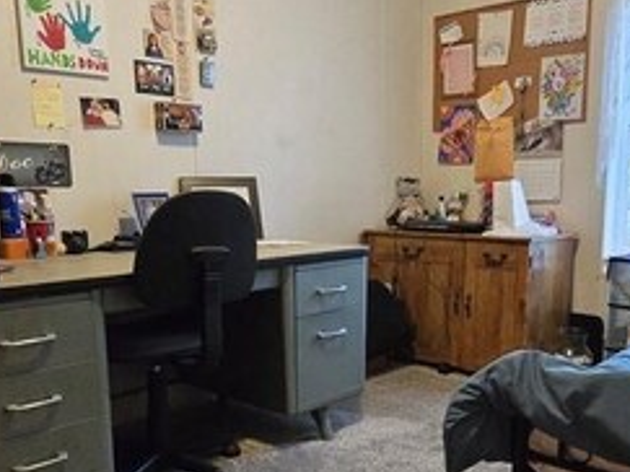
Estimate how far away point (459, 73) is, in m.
3.889
